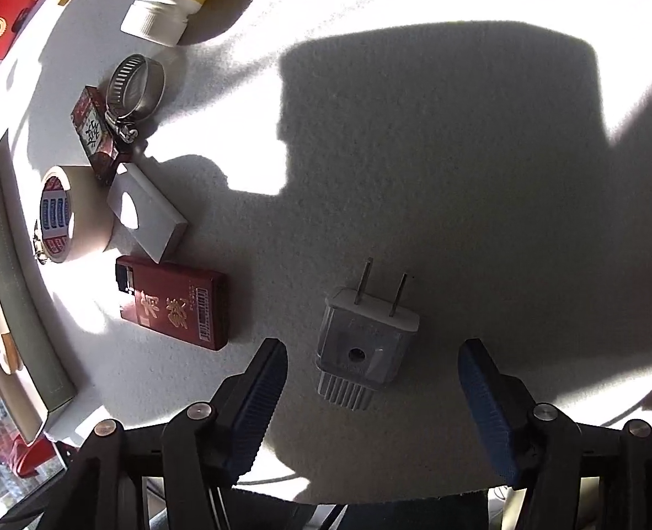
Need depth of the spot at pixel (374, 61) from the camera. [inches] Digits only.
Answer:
4.1
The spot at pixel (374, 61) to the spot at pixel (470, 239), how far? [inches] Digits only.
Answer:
2.8
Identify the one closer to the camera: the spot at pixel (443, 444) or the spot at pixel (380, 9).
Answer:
spot at pixel (380, 9)
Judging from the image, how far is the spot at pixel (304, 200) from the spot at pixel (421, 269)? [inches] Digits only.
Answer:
1.9
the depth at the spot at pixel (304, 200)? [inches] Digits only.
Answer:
4.7
